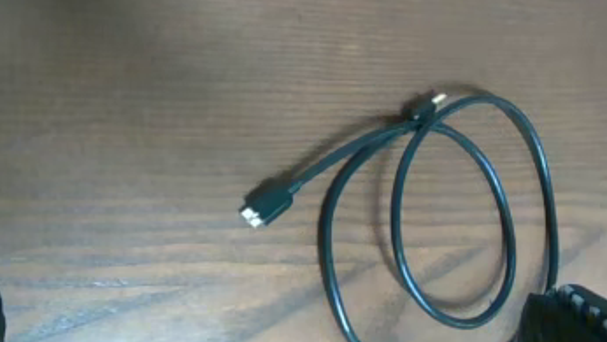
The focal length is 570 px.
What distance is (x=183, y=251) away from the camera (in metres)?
0.281

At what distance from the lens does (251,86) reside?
310 mm

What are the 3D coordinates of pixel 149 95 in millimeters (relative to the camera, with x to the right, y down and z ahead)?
(-78, -38, 283)

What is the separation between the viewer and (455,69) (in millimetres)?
378

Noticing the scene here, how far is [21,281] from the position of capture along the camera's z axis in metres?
0.247

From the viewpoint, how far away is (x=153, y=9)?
29.0 centimetres

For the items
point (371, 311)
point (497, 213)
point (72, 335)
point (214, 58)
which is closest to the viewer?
point (72, 335)

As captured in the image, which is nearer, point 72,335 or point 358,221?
point 72,335

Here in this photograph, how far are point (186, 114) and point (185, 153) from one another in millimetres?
20

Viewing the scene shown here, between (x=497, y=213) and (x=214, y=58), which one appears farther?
(x=497, y=213)

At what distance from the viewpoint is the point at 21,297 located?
0.809 ft

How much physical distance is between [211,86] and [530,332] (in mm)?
228

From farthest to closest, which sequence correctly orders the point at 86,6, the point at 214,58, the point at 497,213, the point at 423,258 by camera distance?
the point at 497,213
the point at 423,258
the point at 214,58
the point at 86,6

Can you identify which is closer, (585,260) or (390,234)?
(390,234)

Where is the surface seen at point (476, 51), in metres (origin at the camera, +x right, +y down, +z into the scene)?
(0.117, -0.082, 0.389)

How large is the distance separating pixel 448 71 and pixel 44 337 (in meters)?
0.280

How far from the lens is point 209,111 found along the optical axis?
0.973 feet

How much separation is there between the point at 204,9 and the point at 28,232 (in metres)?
0.144

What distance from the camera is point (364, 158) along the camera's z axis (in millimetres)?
331

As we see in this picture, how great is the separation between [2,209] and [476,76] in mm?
296

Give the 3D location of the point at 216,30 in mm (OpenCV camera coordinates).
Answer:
(-48, -77, 305)

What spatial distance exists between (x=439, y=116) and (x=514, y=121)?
7.0 cm

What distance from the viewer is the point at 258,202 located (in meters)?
0.295
